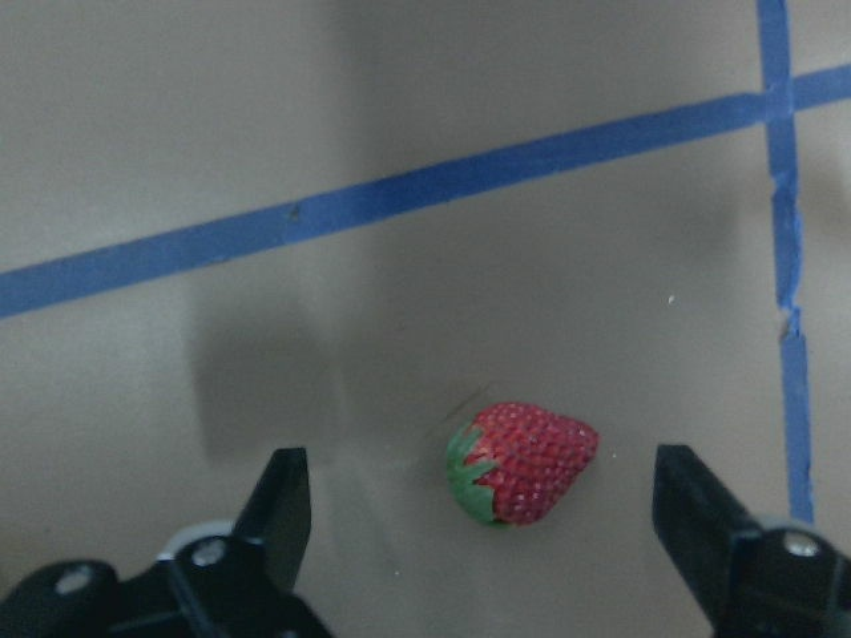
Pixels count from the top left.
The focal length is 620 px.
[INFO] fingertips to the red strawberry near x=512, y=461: 0.011 metres
